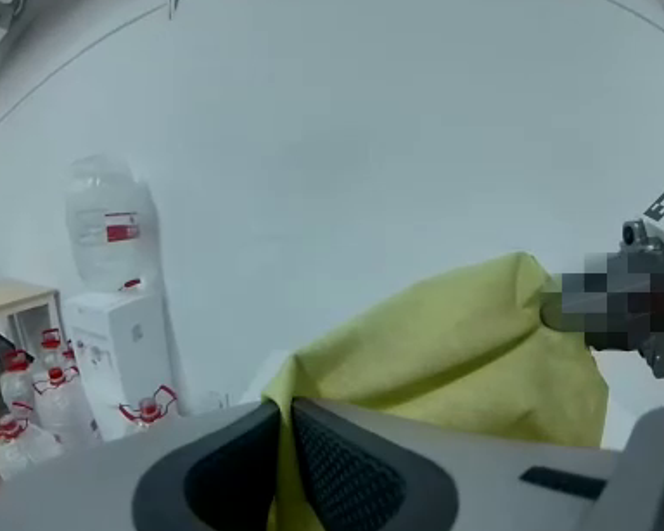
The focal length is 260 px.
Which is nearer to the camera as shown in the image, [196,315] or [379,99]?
[379,99]

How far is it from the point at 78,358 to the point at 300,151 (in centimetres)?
116.9

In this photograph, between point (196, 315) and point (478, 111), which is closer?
point (478, 111)

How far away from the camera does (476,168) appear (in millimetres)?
743

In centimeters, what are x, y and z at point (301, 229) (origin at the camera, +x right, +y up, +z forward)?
(-9.5, 11.8, 83.1)

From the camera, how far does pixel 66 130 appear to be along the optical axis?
34.12 inches

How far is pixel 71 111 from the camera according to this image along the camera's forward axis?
0.848 m

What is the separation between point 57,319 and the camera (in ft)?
3.306

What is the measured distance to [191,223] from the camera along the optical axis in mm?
869

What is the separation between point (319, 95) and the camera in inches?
29.79

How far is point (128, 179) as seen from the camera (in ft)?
2.570

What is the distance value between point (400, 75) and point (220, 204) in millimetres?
728

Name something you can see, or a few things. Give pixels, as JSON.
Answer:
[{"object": "tablecloth", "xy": [467, 348]}]

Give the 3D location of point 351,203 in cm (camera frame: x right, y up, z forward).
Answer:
(6.4, 19.1, 80.2)

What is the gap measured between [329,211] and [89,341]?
988 mm

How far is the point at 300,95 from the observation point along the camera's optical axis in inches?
30.02

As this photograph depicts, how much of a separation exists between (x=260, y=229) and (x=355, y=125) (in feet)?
1.476
